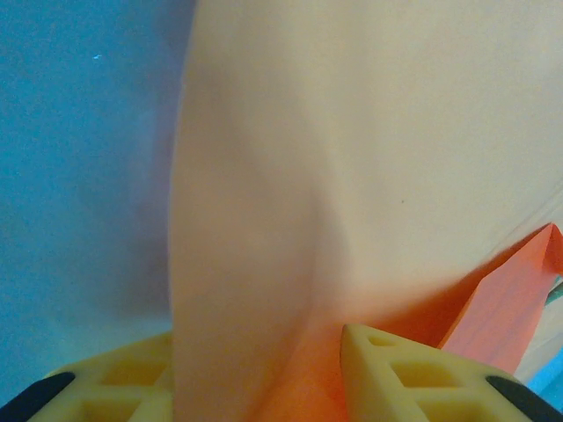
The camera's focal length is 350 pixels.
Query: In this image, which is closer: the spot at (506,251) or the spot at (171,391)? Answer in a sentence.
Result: The spot at (171,391) is the nearer one.
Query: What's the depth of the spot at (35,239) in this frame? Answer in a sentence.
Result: It's about 2.4 inches away.
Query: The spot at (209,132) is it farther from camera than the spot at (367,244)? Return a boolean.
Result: False
